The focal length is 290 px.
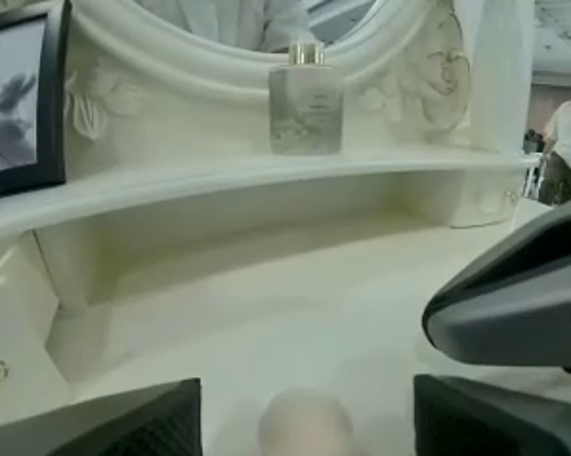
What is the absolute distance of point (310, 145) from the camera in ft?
0.784

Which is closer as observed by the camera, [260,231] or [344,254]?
[344,254]

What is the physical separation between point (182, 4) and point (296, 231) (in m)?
0.638

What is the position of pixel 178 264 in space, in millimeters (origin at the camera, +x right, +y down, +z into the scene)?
(-100, 33, 260)

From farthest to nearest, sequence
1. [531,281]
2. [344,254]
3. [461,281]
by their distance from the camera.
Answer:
1. [344,254]
2. [461,281]
3. [531,281]

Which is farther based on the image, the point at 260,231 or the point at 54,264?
the point at 260,231

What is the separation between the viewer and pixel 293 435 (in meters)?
0.114

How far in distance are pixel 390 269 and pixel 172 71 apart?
0.874ft

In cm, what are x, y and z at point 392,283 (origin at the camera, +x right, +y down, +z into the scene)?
(8.9, 4.6, 22.7)

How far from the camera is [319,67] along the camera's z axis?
21.8 cm

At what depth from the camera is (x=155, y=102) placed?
0.825ft

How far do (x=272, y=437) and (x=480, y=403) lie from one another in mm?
98

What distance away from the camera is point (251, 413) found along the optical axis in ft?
0.417

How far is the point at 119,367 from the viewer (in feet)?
0.489

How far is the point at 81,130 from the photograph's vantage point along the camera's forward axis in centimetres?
23.1

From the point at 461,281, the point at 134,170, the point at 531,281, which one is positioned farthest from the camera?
the point at 134,170

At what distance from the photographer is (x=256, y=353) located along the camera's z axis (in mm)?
164

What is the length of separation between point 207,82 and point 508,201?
39.9cm

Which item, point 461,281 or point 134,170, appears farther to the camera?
point 134,170

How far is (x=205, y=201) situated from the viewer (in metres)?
0.296

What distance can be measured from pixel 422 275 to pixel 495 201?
0.630 feet

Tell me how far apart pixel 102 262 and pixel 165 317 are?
111 mm

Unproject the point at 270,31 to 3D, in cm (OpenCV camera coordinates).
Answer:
(-4.7, -51.9, 67.9)
